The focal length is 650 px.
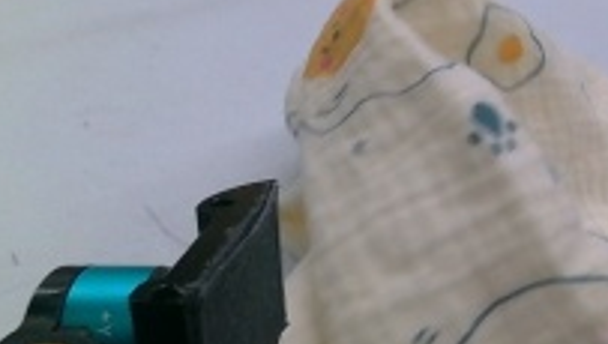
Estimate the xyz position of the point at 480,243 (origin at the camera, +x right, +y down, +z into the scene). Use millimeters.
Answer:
(41, 17, 146)

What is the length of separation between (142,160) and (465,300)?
0.15m

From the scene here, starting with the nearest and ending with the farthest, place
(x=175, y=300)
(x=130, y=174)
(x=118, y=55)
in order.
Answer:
(x=175, y=300)
(x=130, y=174)
(x=118, y=55)

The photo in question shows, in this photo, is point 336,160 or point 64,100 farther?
point 64,100

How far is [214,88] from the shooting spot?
0.29 m

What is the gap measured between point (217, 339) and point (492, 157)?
9.5cm

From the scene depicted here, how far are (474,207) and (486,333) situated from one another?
0.095 feet

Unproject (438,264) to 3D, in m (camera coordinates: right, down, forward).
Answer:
(0.031, 0.021, 0.146)

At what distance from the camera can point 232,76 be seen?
300 mm

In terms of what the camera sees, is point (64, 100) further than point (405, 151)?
Yes

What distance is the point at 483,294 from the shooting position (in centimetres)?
14.3

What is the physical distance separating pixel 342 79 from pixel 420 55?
2.3 cm

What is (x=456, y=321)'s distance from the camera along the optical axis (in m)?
0.14

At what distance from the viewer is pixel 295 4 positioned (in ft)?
1.16

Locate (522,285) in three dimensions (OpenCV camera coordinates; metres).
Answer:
(0.050, 0.026, 0.142)

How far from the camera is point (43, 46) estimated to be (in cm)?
32.1

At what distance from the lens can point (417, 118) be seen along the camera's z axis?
0.16 metres

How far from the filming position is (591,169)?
0.754ft

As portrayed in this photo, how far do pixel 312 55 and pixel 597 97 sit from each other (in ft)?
0.44

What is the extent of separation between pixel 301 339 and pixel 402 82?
0.225ft

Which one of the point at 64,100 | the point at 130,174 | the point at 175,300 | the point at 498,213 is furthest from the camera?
the point at 64,100

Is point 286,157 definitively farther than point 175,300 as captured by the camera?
Yes

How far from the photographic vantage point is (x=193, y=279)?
0.07 metres
